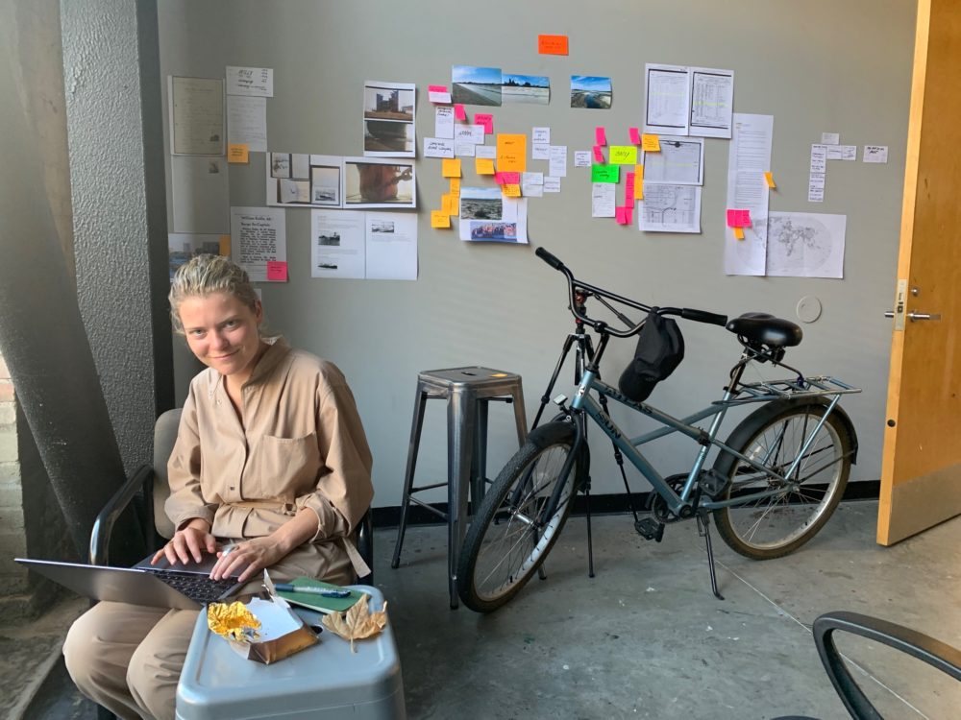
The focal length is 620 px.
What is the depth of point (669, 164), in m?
2.850
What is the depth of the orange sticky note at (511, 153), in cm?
268.6
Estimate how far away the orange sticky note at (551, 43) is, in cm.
265.8
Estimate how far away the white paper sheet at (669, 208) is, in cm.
287.7
